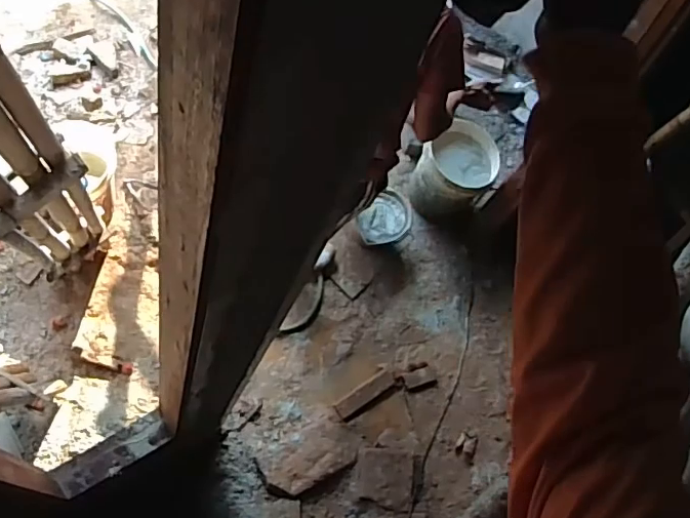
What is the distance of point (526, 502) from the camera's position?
30.2cm

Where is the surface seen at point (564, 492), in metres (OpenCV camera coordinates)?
(0.112, 0.111, 0.278)

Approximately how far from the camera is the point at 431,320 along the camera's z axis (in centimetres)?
255.9

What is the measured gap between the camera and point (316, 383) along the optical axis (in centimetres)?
230.9

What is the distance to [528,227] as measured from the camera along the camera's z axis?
0.352 metres

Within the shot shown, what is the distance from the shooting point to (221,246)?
0.529 metres

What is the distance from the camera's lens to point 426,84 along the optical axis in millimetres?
1427

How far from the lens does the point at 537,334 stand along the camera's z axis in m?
0.332

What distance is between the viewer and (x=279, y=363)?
231.6cm

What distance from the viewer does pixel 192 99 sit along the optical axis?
391 mm

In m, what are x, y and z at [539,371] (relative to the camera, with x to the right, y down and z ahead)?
(0.107, 0.060, 0.325)
